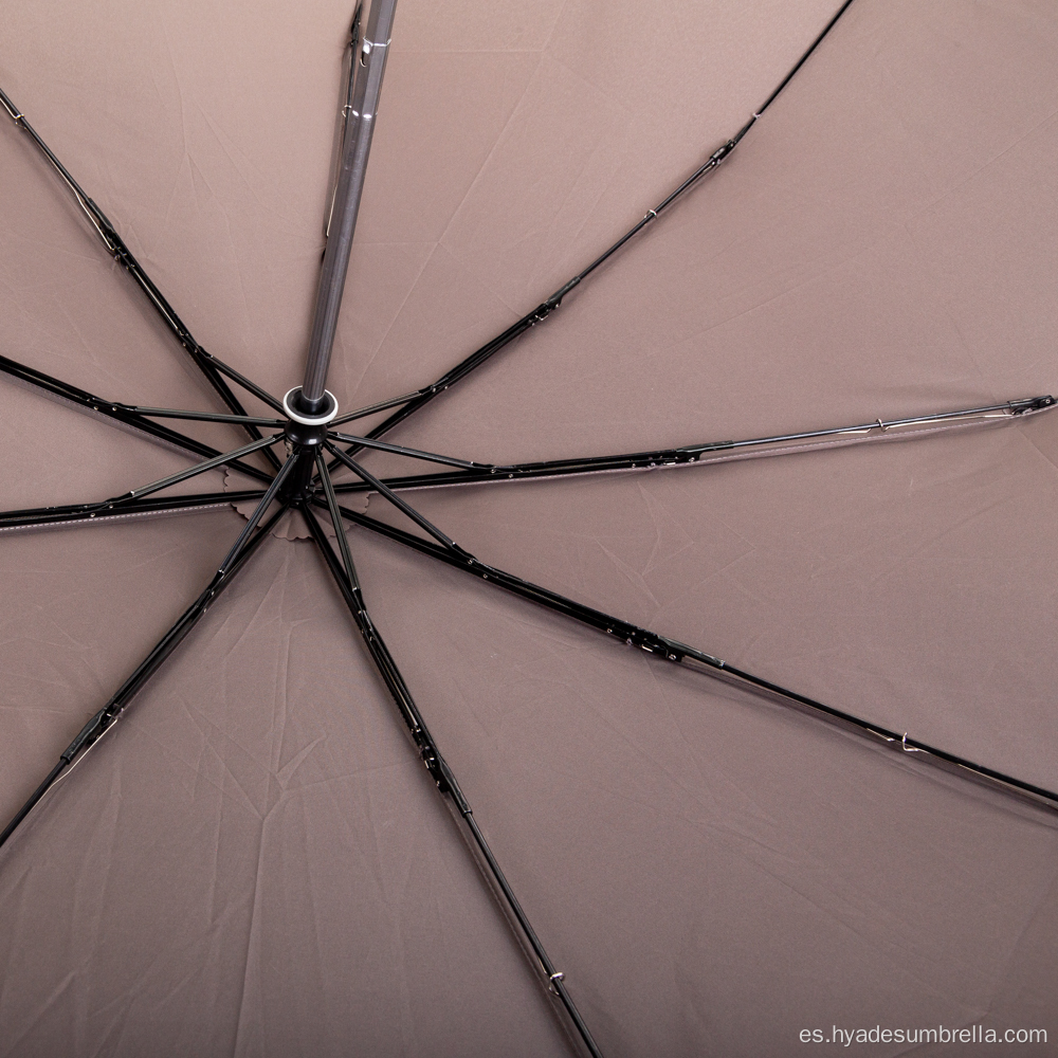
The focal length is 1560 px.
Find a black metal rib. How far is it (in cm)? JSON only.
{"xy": [685, 454], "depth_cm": 80.3}
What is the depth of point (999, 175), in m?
0.860
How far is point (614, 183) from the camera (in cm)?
86.7
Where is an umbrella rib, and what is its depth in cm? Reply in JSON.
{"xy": [202, 415], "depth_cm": 74.0}
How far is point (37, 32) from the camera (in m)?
0.804
